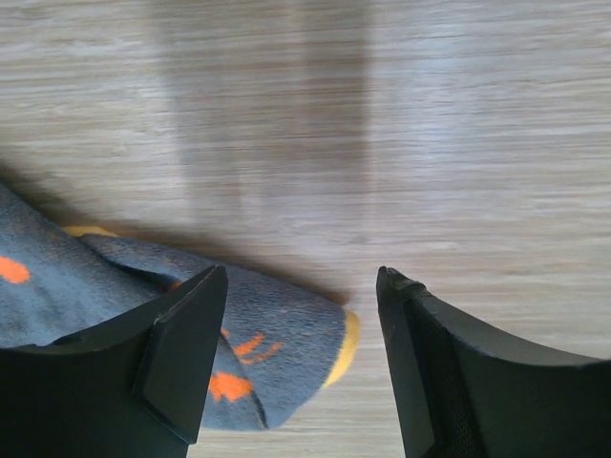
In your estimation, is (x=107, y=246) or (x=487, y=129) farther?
(x=107, y=246)

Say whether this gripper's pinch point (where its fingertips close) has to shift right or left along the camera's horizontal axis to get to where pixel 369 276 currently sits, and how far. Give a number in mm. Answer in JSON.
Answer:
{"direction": "right", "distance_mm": 35}

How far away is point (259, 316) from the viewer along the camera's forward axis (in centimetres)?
18.5

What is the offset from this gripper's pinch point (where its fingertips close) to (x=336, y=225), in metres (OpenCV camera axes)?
(0.017, -0.019, 0.025)

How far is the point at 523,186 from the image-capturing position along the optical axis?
16.0 centimetres

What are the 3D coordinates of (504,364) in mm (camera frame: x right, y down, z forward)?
(29, 20, 55)

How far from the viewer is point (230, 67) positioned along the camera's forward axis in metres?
0.136

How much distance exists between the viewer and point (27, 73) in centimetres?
13.9

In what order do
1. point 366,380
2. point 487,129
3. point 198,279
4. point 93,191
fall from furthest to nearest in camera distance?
point 366,380 > point 93,191 > point 487,129 > point 198,279

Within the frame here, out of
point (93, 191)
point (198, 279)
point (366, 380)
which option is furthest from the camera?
point (366, 380)

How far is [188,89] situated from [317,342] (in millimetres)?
129

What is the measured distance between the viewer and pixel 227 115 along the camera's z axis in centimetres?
14.6

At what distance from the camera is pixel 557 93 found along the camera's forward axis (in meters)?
0.138

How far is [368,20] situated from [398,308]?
0.097m

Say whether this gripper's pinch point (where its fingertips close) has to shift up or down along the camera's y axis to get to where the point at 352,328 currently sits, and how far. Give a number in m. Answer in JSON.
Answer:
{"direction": "down", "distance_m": 0.034}

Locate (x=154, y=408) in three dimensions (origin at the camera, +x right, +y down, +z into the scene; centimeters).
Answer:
(-3.3, 3.9, 8.1)

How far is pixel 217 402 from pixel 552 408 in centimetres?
20.7

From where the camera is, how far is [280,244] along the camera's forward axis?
0.597 feet

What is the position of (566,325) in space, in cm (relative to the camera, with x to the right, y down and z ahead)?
(14.7, 5.5, 20.9)

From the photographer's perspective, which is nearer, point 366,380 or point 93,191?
point 93,191

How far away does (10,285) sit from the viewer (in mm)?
179

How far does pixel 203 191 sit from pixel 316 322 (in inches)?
3.26

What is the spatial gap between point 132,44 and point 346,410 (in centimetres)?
25.4

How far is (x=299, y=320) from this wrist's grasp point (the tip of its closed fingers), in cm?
4.5

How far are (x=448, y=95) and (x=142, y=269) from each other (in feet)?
0.505

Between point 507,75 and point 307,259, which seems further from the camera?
point 307,259

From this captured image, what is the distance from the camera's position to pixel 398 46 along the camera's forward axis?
0.131 m
